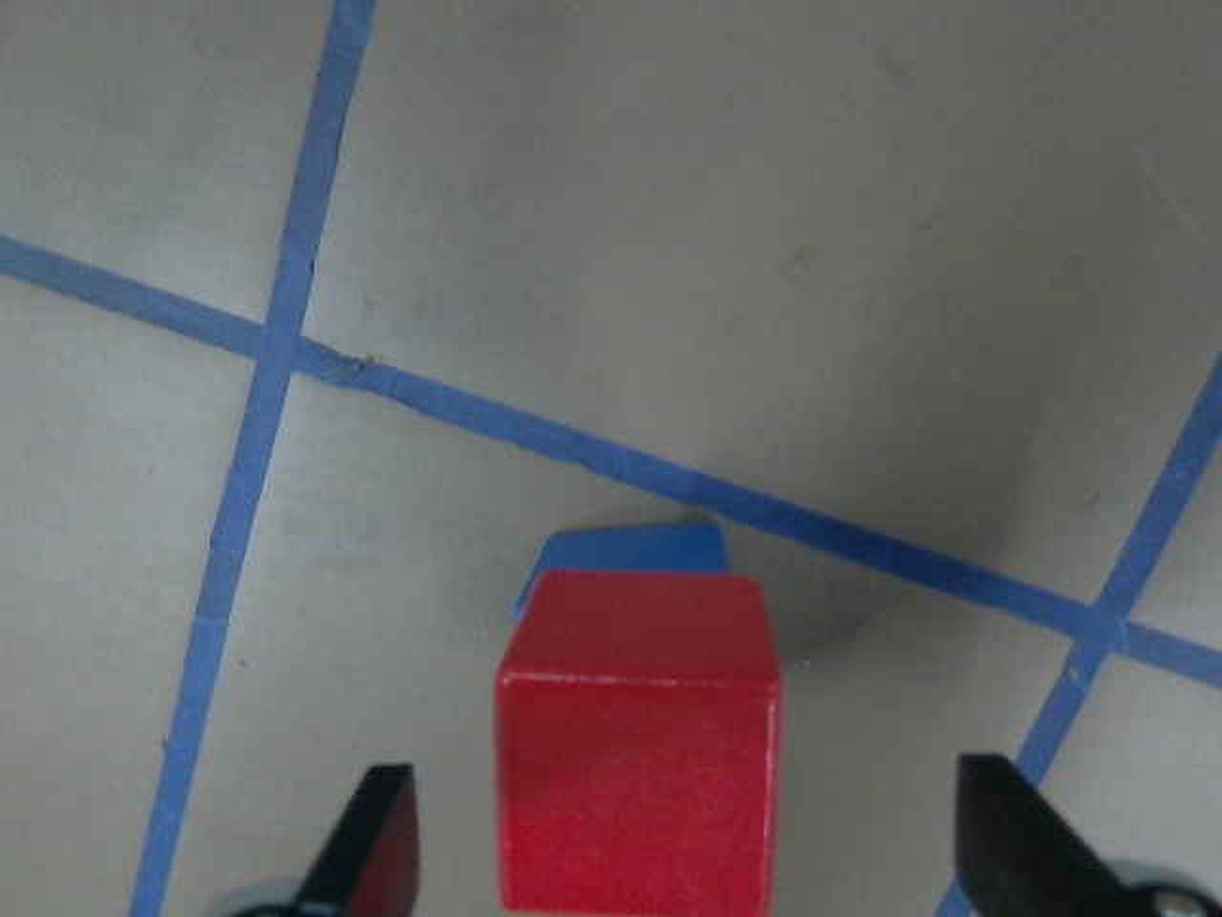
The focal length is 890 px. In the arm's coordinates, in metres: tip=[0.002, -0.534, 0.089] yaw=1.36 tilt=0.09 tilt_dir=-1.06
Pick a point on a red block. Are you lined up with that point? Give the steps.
Red block: pixel (638, 679)
Spot straight below the gripper: (680, 778)
Gap right in the picture ≈ -0.007 m
Gap up in the picture ≈ 0.023 m
Picture right, in the arm's axes = (cos(yaw), sin(yaw)) = (cos(1.36), sin(1.36)) = (0.209, 0.978)
Picture up, in the arm's axes = (-sin(yaw), cos(yaw)) = (-0.978, 0.209)
Move = gap right × picture right + gap up × picture up = -0.007 × (0.209, 0.978) + 0.023 × (-0.978, 0.209) = (-0.024, -0.002) m
New position = tip + move = (0.002, -0.534) + (-0.024, -0.002) = (-0.022, -0.536) m
Distance to move = √((-0.024)² + (-0.002)²) = 0.024 m
Lined up (within 0.02 m)? 0.024 ≥ 0.02, so no
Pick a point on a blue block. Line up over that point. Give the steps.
Blue block: pixel (680, 545)
Spot straight below the gripper: (680, 778)
Gap right in the picture ≈ 0.001 m
Gap up in the picture ≈ 0.024 m
Picture right, in the arm's axes = (cos(yaw), sin(yaw)) = (cos(1.36), sin(1.36)) = (0.209, 0.978)
Picture up, in the arm's axes = (-sin(yaw), cos(yaw)) = (-0.978, 0.209)
Move = gap right × picture right + gap up × picture up = 0.001 × (0.209, 0.978) + 0.024 × (-0.978, 0.209) = (-0.023, 0.006) m
New position = tip + move = (0.002, -0.534) + (-0.023, 0.006) = (-0.021, -0.528) m
Distance to move = √((-0.023)² + 0.006²) = 0.024 m
Lined up before moving (within 0.02 m)? 0.024 ≥ 0.02, so no
